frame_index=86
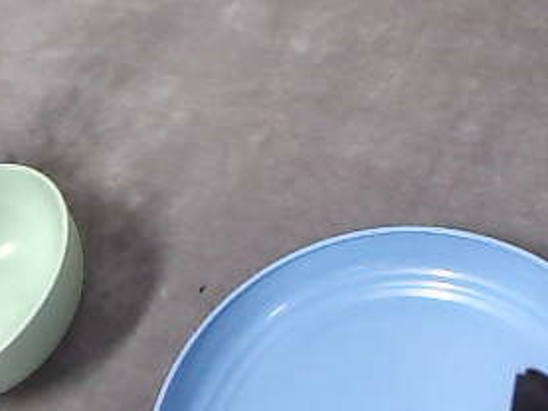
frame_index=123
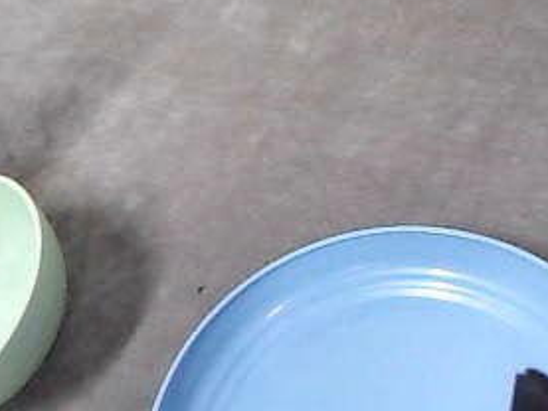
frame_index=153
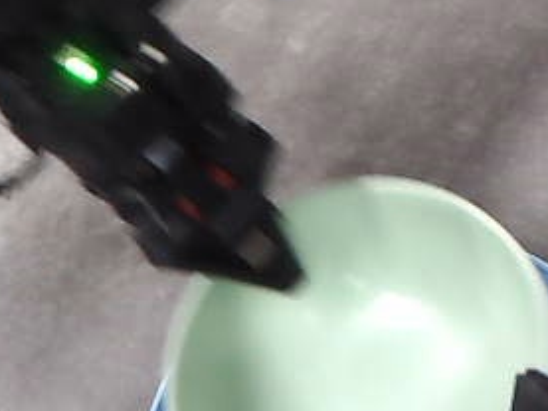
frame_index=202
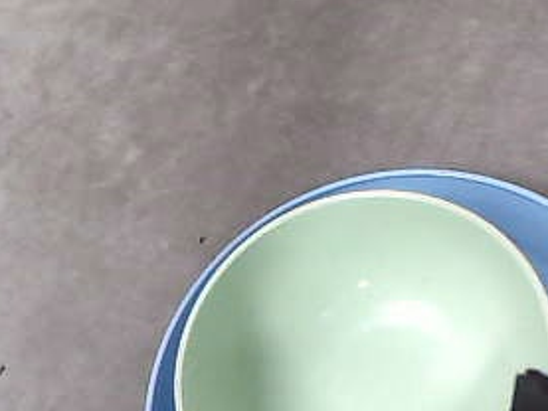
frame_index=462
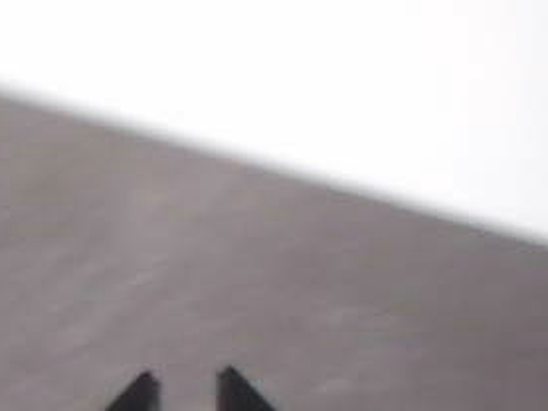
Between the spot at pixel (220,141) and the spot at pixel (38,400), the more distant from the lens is the spot at pixel (220,141).
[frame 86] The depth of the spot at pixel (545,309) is 37 cm.
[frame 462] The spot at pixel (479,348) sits 63 cm from the camera.
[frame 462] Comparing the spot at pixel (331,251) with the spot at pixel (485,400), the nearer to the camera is the spot at pixel (485,400).
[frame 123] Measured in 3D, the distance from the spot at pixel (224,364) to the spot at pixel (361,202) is 11 cm.
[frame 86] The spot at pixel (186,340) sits 43 cm from the camera.
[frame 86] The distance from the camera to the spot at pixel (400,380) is 38 cm.
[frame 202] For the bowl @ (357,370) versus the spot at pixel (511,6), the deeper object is the spot at pixel (511,6).
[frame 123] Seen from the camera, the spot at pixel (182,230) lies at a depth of 47 cm.
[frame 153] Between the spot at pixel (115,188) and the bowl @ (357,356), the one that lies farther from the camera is the bowl @ (357,356).
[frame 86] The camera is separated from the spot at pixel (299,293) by 41 cm.
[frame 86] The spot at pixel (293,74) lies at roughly 52 cm from the camera.
